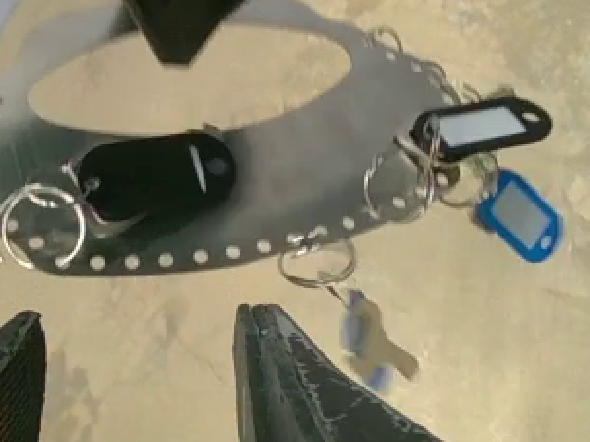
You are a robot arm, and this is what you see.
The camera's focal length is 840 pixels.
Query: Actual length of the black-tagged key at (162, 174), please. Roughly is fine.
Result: 47 millimetres
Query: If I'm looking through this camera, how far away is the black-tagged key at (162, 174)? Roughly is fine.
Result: 246 millimetres
